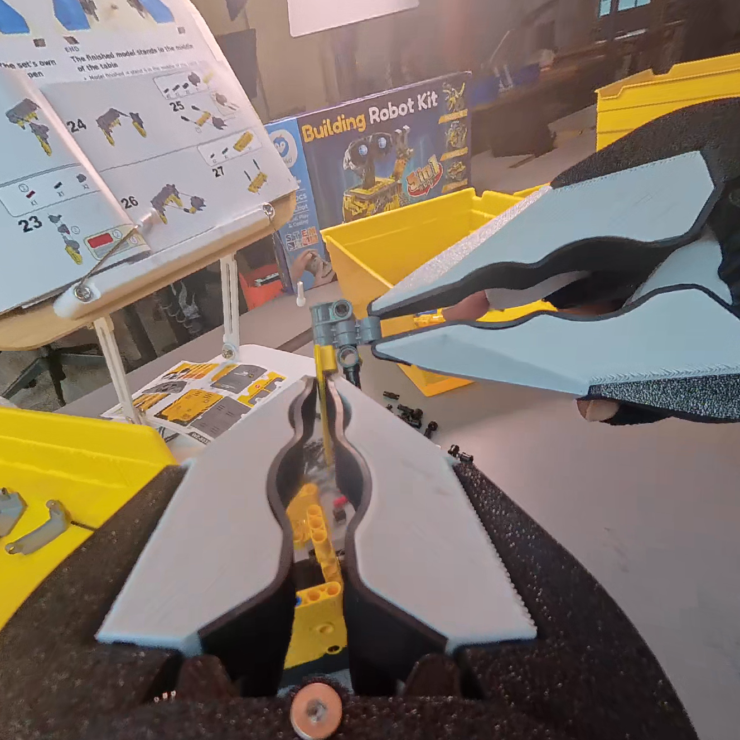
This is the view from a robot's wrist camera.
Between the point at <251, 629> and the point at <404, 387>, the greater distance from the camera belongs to the point at <404, 387>.
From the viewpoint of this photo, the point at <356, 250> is 62 cm away.
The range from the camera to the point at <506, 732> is 5 cm.
